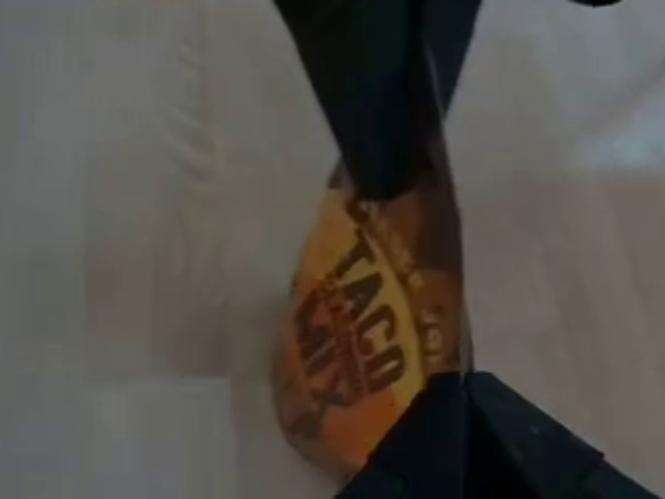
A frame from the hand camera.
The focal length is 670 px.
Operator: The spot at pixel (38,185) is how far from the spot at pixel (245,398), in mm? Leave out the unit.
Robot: 95
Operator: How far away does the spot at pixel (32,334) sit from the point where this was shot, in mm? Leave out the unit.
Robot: 204
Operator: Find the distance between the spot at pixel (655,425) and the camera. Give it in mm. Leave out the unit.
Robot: 250
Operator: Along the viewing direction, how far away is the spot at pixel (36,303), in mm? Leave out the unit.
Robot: 209
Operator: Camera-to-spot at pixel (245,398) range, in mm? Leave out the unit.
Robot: 213
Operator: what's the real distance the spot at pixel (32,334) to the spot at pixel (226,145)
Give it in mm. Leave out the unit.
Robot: 92
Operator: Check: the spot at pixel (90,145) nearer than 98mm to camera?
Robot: nope
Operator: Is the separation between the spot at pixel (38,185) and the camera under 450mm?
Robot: yep
